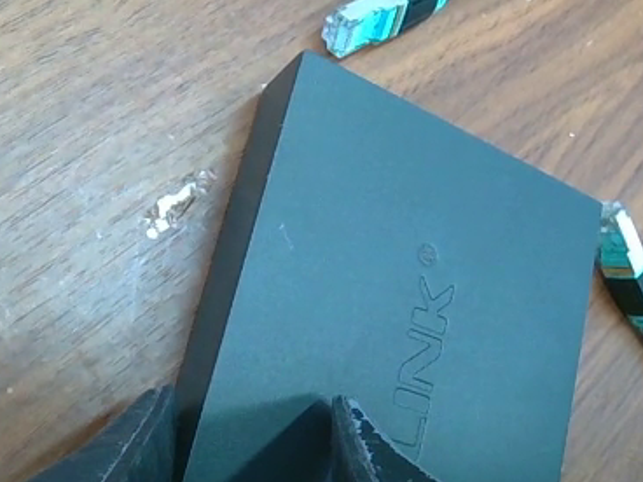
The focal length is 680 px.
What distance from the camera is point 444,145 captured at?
0.580 ft

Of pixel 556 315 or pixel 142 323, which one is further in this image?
pixel 556 315

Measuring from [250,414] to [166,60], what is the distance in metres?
0.09

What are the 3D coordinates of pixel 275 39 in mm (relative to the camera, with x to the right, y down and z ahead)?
(-13, -54, 189)

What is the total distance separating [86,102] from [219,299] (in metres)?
0.06

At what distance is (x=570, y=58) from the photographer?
242 millimetres

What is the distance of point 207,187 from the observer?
172 millimetres

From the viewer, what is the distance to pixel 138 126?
167 millimetres

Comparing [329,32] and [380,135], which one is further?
[329,32]

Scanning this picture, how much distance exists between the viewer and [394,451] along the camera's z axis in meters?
0.11

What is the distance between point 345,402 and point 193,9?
109mm

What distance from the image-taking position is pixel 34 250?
0.494 ft

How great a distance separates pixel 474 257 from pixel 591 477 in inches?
3.70

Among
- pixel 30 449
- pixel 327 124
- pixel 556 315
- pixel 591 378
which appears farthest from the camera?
pixel 591 378

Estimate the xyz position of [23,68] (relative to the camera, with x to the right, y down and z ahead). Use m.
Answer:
(-0.069, -0.040, 0.157)

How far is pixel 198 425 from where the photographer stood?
0.14 metres

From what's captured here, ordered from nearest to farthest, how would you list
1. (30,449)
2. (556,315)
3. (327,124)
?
(30,449), (327,124), (556,315)

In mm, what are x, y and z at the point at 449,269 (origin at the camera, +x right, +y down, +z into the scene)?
(32, 7, 171)

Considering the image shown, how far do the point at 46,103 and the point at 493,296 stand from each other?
11.9 centimetres

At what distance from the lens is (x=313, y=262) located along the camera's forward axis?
0.15 metres

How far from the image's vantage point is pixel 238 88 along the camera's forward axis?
0.18 m

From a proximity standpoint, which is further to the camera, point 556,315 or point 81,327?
point 556,315

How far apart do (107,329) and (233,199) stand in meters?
0.04
